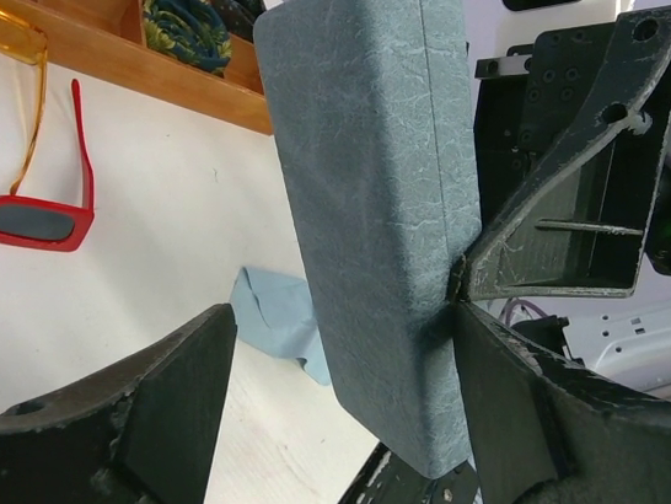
Question: distance from camera to the point at (7,250) in centimeters?
Answer: 32.1 cm.

Question: how far away is the point at (191,409) from the camera in this shot
Give it in centimeters.
Answer: 10.4 cm.

Question: how much further is the point at (300,392) than the point at (1,320) from the cam
Give it in centimeters.
Answer: 12.6 cm.

Question: The point at (180,418) closer than the point at (463,418)? Yes or no?
Answer: Yes.

Question: the depth at the point at (517,277) in centimeters?
Answer: 15.2 cm.

Question: In the actual world, the point at (463,418) is how far from the point at (180,418) in centimeters?
Answer: 9.6 cm.

